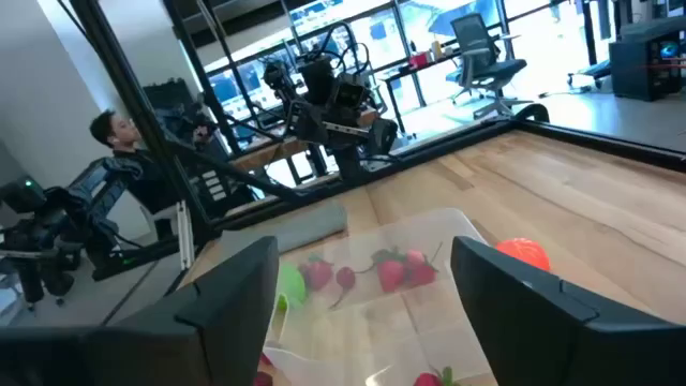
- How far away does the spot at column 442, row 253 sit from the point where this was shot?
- 376 mm
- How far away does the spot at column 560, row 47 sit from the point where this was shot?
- 3389 mm
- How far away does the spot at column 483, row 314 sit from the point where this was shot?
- 89 mm
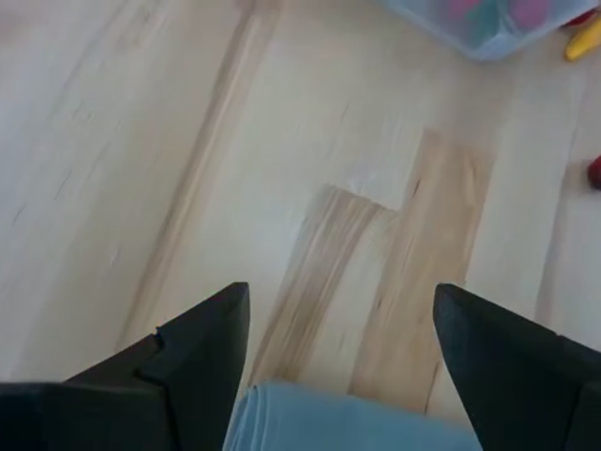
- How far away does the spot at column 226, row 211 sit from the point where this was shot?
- 180 mm
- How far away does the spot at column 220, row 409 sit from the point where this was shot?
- 81 mm
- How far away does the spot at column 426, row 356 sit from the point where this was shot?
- 192 mm
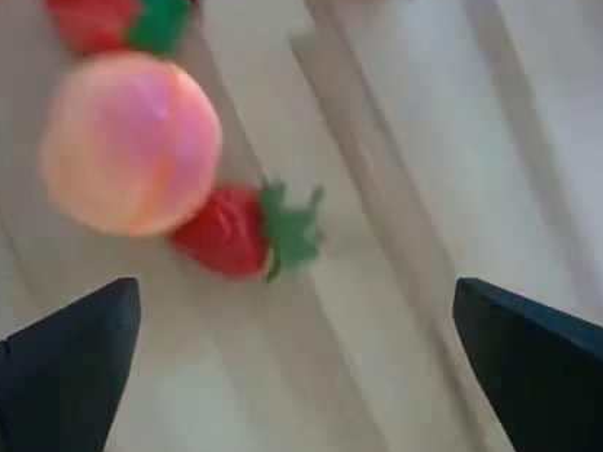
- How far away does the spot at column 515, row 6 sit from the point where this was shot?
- 215 mm
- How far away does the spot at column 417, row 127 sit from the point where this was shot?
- 199 mm
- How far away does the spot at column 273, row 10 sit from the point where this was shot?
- 178 mm
